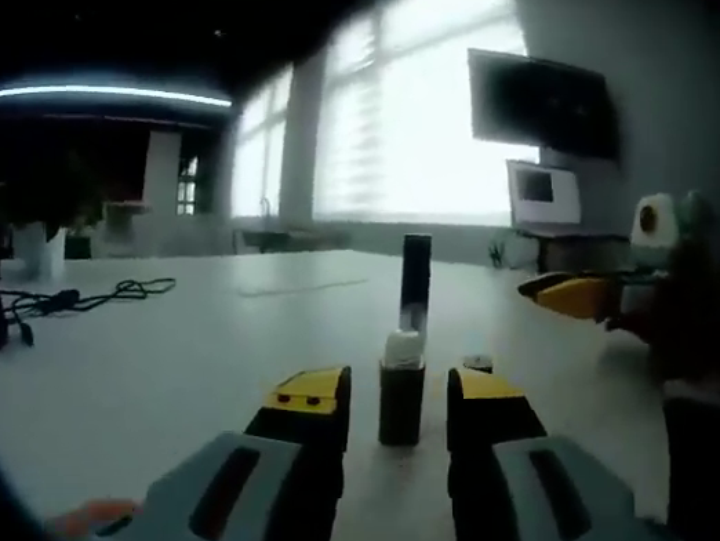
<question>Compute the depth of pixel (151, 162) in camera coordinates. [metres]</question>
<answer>I'd estimate 3.62 metres.</answer>
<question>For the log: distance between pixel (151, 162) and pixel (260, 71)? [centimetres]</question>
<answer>232 centimetres</answer>
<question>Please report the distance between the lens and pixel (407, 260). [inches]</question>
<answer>Approximately 12 inches.</answer>
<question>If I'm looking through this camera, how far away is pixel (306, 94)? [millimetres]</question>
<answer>Roughly 2352 millimetres.</answer>
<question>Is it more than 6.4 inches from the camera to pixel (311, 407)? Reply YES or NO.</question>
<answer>NO</answer>
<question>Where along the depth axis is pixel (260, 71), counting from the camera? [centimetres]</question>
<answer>Roughly 310 centimetres.</answer>
